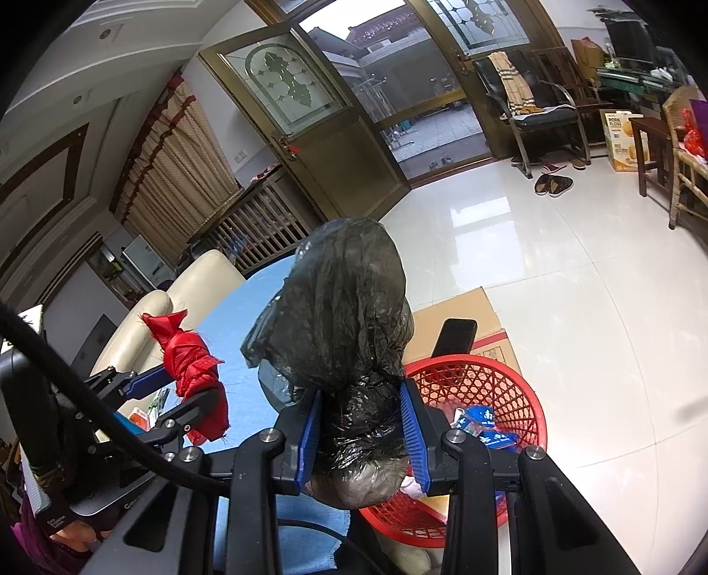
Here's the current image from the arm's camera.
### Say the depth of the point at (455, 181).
2.06 m

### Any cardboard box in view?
Yes

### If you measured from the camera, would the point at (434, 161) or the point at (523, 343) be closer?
The point at (523, 343)

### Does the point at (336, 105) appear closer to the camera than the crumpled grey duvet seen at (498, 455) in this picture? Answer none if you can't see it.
none

